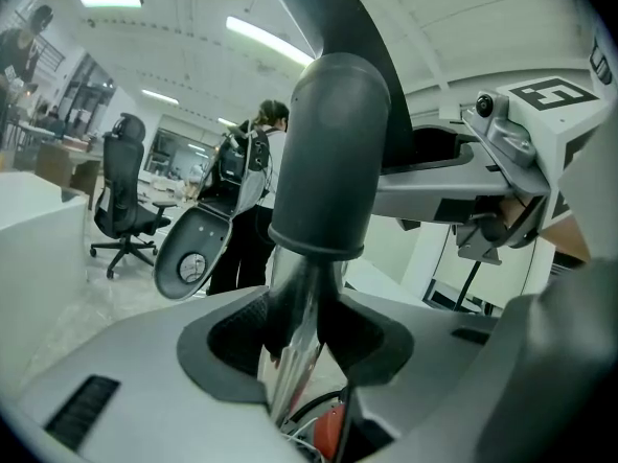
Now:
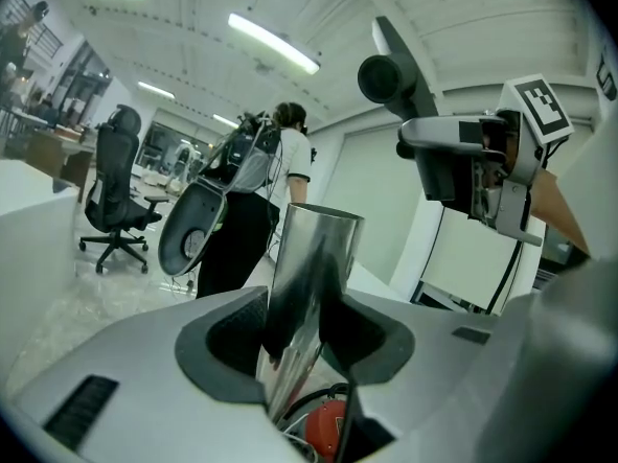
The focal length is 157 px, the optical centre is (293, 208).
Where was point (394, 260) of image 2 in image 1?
[406, 258]
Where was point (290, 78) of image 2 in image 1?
[292, 78]
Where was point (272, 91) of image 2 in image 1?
[275, 91]
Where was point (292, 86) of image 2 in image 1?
[294, 85]
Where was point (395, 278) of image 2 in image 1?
[407, 277]
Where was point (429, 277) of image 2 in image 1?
[441, 275]
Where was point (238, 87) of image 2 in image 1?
[241, 89]
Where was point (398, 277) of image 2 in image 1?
[410, 276]
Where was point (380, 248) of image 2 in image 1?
[390, 246]
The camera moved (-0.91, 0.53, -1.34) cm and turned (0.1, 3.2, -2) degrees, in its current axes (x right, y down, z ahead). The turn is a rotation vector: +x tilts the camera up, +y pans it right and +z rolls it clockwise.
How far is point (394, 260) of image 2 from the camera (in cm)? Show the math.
Same point in image 1: (406, 258)
Lens distortion: too large to triangulate
Depth by eye ≈ 146.0 cm
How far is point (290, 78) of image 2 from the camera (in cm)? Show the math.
Same point in image 1: (292, 78)
Lens distortion: too large to triangulate
Depth by eye ≈ 219.1 cm
